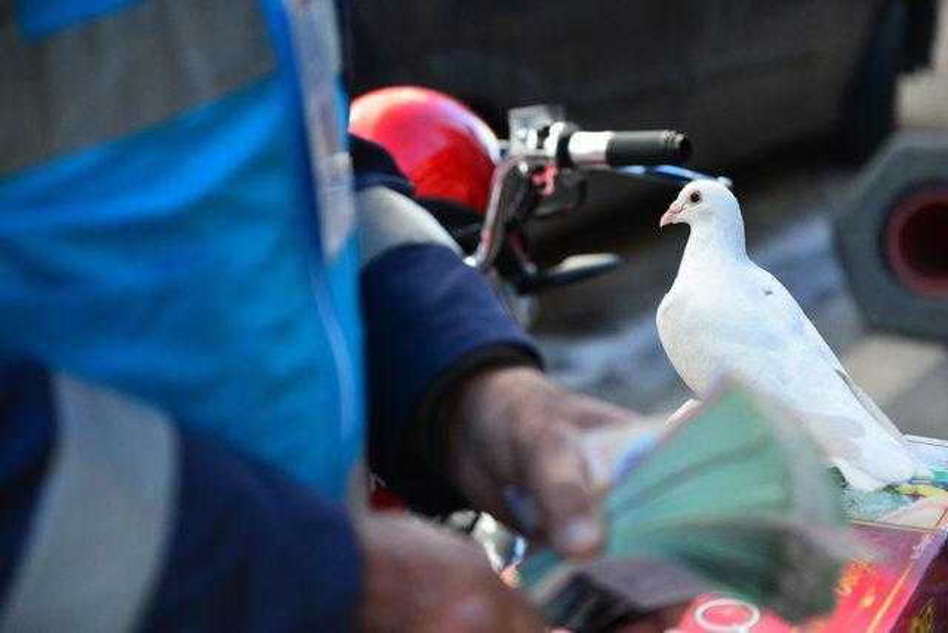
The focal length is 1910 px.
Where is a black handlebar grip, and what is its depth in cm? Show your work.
Pixel: (624, 148)
Edges: (557, 151), (691, 147)
Apparent size = √((691 − 557)² + (151 − 147)²) = 134 px
Physical size ≈ 12.5 cm
Depth = focal length × physical size ÷ apparent size = 1910 × 12.5 ÷ 134 = 178.2 cm
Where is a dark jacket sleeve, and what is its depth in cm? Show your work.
Pixel: (424, 346)
Edges: (376, 144), (433, 512)
Apparent size = √((433 − 376)² + (512 − 144)²) = 372 px
Physical size ≈ 28.0 cm
Depth = focal length × physical size ÷ apparent size = 1910 × 28.0 ÷ 372 = 143.8 cm
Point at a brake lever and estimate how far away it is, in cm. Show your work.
Pixel: (670, 174)
Edges: (611, 169), (732, 181)
Apparent size = √((732 − 611)² + (181 − 169)²) = 122 px
Physical size ≈ 11.2 cm
Depth = focal length × physical size ÷ apparent size = 1910 × 11.2 ÷ 122 = 175.3 cm
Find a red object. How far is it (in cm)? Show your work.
Pixel: (431, 141)
Edges: (363, 95), (489, 181)
Apparent size = √((489 − 363)² + (181 − 95)²) = 153 px
Physical size ≈ 17.9 cm
Depth = focal length × physical size ÷ apparent size = 1910 × 17.9 ÷ 153 = 223.5 cm
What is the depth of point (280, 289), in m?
1.28
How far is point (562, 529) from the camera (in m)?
1.26
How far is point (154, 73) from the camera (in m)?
1.24
